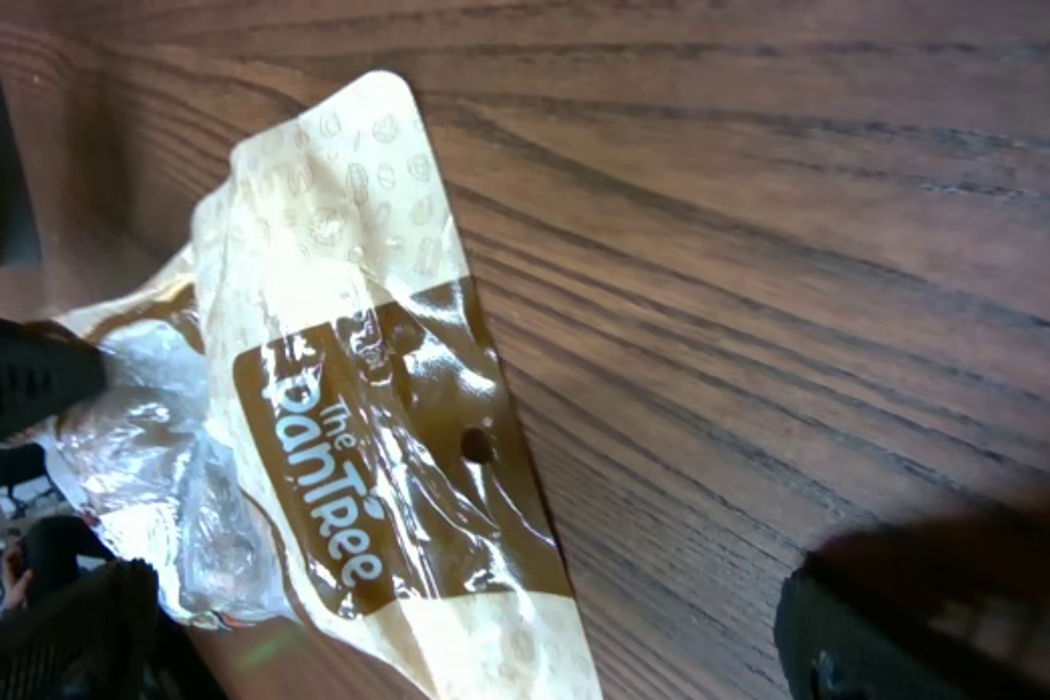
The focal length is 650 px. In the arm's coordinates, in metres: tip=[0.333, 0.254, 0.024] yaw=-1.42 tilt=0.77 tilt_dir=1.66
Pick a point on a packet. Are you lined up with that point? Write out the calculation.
Packet: pixel (304, 395)
Where the gripper would land, going straight down: (610, 498)
Error right in the picture ≈ -0.067 m
Error up in the picture ≈ 0.005 m
Picture right, in the arm's axes = (cos(yaw), sin(yaw)) = (cos(-1.42), sin(-1.42)) = (0.150, -0.989)
Picture up, in the arm's axes = (-sin(yaw), cos(yaw)) = (0.989, 0.150)
Move = error right × picture right + error up × picture up = -0.067 × (0.150, -0.989) + 0.005 × (0.989, 0.150) = (-0.005, 0.067) m
Goal = tip + move = (0.333, 0.254) + (-0.005, 0.067) = (0.328, 0.321) m
Length of the move = √((-0.005)² + 0.067²) = 0.067 m
Lined up (within 0.02 m)? 0.067 ≥ 0.02, so no
